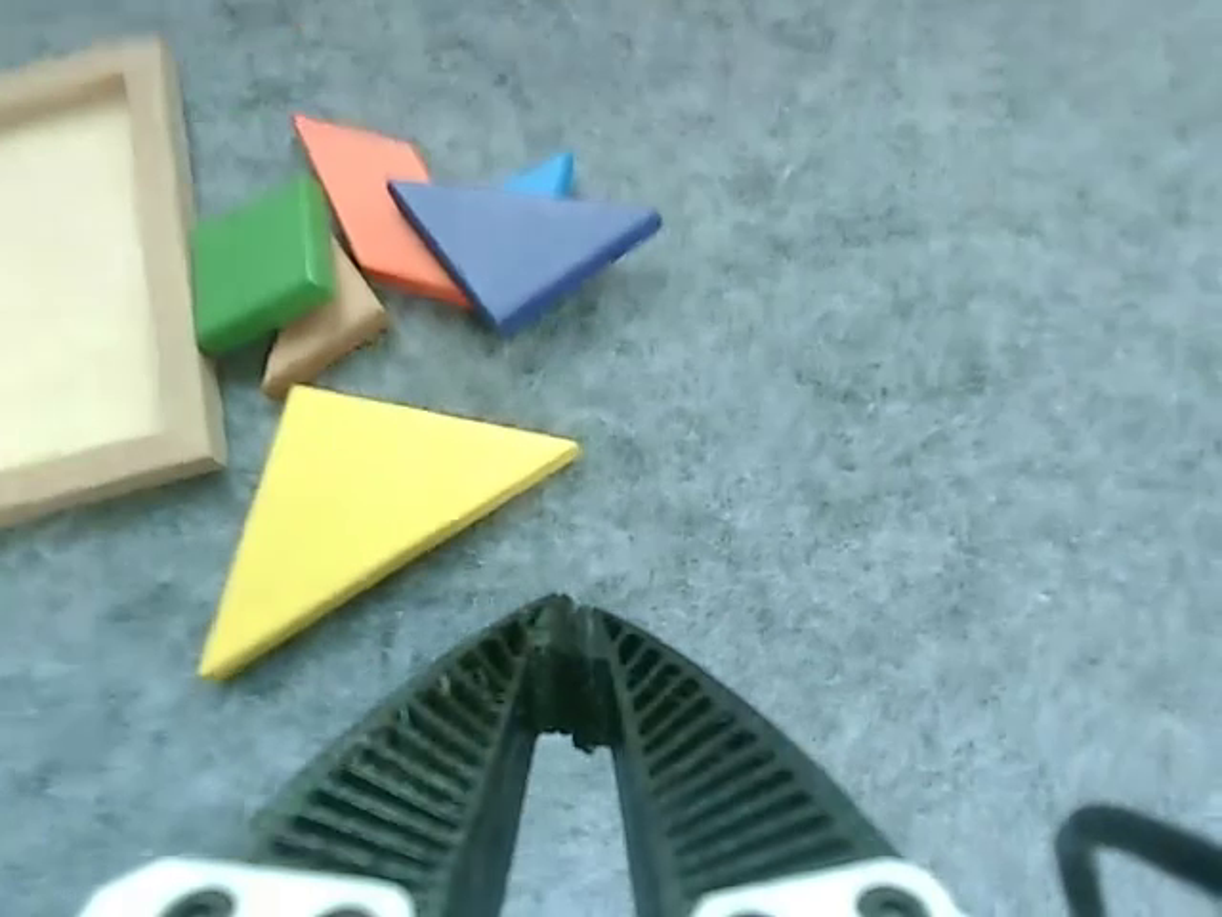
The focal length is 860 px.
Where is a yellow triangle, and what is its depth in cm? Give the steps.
Position in the image: (356, 495)
Endpoints: (287, 397), (395, 570)
Apparent size = √((395 − 287)² + (570 − 397)²) = 204 px
Actual size ≈ 4.8 cm
Distance = focal length × actual size / apparent size = 860 × 4.8 / 204 = 20.2 cm
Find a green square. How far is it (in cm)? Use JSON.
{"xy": [258, 258], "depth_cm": 20.2}
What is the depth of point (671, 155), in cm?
22.7
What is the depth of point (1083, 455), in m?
0.204
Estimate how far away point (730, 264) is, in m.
0.219
